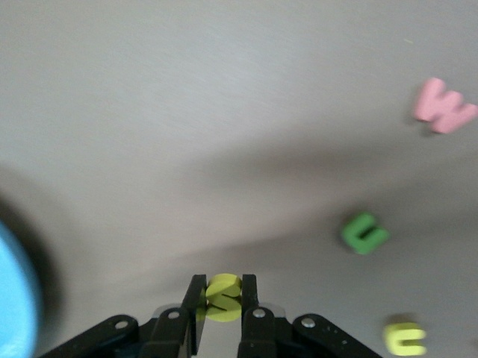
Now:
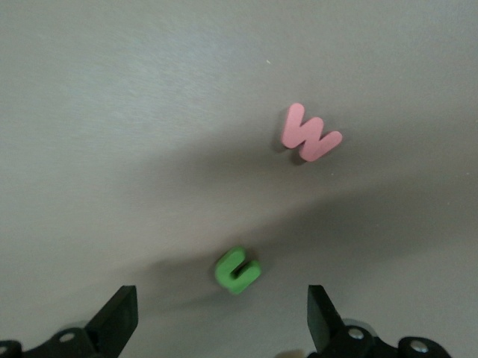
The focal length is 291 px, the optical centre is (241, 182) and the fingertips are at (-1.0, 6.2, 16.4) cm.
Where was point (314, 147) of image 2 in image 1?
[452, 120]
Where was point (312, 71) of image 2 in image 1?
[452, 46]
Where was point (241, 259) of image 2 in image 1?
[370, 222]
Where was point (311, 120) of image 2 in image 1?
[449, 94]
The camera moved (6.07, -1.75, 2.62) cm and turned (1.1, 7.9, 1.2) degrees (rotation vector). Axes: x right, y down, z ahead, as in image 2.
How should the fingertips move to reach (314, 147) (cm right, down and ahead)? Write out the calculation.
Same point in image 1: (452, 120)
Lens distortion: small
Corrected for the turn = (452, 120) rotated by (-1.1, -7.9, -1.2) degrees = (394, 127)
Shift in x = 394 - 314 = 80 px
Pixels from centre = 394 - 241 = 153 px
Depth = (focal length * move right - pixels from centre * move ahead) / shift = (291 * 6.07 - 153 * 2.62) / 80 = (1766.37 - 400.86) / 80 = 1365.51 / 80 = 17.1 cm
Right of the camera = (x - centre x) * depth / focal length = (314 - 241) * 17.1 / 291 = 4.3 cm
Down from the camera = (y - centre y) * depth / focal length = (147 - 182) * 17.1 / 291 = -2.1 cm
From the fingertips = (right, down, depth) - fingertips = (4.3, -2.1, 17.1) - (-1.0, 6.2, 16.4) = (5.3, -8.3, 0.7) cm
Between the fingers? no
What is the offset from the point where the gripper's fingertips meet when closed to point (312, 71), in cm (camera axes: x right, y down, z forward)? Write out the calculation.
Same point in image 1: (452, 46)
Lens distortion: small
Corrected for the turn = (452, 46) rotated by (-1.1, -7.9, -1.2) degrees = (392, 60)
Shift in x = 392 - 312 = 80 px
Pixels from centre = 392 - 241 = 151 px
Depth = (focal length * move right - pixels from centre * move ahead) / shift = (291 * 6.07 - 151 * 2.62) / 80 = (1766.37 - 395.62) / 80 = 1370.75 / 80 = 17.1 cm
Right of the camera = (x - centre x) * depth / focal length = (312 - 241) * 17.1 / 291 = 4.2 cm
Down from the camera = (y - centre y) * depth / focal length = (71 - 182) * 17.1 / 291 = -6.5 cm
From the fingertips = (right, down, depth) - fingertips = (4.2, -6.5, 17.1) - (-1.0, 6.2, 16.4) = (5.2, -12.7, 0.7) cm
Between the fingers? no
